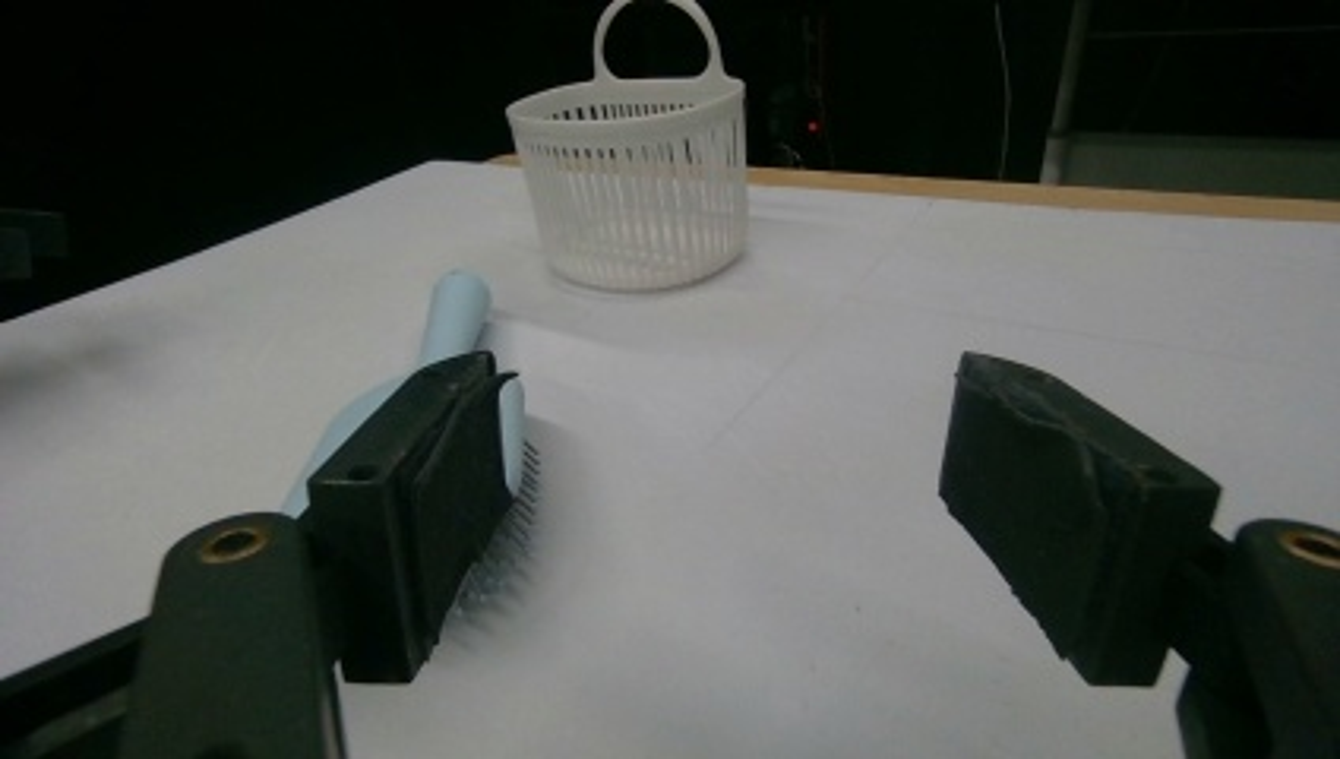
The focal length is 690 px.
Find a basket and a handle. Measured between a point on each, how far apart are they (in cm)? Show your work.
Basket: pixel (630, 143), depth ≈ 32.4 cm
Handle: pixel (712, 71), depth ≈ 37.0 cm
Gap across the image ≈ 7.0 cm
Depth gap = 37.0 − 32.4 = 4.6 cm
Straight-line distance = √(gap across the image² + depth gap²) = √(7.0² + 4.6²) = 8.4 cm
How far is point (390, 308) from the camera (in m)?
0.405
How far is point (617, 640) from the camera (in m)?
0.192
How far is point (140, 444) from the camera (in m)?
0.311
